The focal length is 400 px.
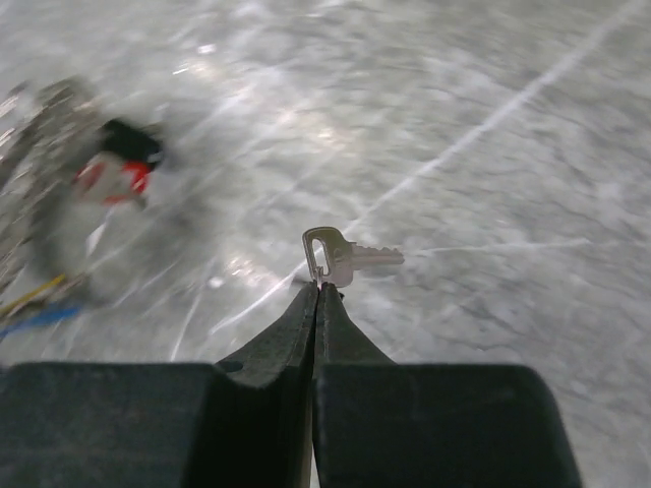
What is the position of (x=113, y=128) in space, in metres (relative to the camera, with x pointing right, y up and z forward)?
(-0.116, 0.060, 0.209)

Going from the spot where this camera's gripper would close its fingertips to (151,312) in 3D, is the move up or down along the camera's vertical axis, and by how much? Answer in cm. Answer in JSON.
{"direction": "down", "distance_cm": 2.7}

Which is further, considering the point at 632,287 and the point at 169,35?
the point at 169,35

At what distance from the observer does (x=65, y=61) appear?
0.839 ft

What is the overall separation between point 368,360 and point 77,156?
189mm

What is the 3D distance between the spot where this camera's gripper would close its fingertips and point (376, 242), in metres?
0.091

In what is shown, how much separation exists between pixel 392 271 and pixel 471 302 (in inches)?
1.88

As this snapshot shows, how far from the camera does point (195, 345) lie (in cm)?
25.2

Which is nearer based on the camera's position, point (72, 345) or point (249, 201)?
point (249, 201)

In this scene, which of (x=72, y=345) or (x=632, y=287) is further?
(x=72, y=345)

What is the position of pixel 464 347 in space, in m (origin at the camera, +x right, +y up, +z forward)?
(0.075, -0.060, 0.228)

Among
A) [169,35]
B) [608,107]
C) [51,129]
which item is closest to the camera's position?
[51,129]

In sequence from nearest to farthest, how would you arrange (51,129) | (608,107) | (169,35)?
(51,129)
(608,107)
(169,35)

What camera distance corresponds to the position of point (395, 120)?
8.97 inches

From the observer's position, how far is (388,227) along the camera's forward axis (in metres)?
0.231

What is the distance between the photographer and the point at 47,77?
25.8cm

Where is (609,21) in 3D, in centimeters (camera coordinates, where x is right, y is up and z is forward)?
(14.6, 11.6, 20.9)

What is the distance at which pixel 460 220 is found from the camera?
0.225 metres

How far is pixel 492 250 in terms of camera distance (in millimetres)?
223

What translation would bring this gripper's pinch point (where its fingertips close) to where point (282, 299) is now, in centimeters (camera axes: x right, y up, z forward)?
(-2.5, -1.6, 9.3)

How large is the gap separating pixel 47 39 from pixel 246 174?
0.162 metres

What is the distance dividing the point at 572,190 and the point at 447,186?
67mm

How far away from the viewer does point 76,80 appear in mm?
255

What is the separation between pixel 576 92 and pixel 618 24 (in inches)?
1.54

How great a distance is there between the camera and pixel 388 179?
0.230 meters

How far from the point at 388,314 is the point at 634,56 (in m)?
0.190

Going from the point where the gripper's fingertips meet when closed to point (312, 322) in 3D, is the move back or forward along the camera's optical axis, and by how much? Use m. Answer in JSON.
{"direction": "back", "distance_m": 0.046}
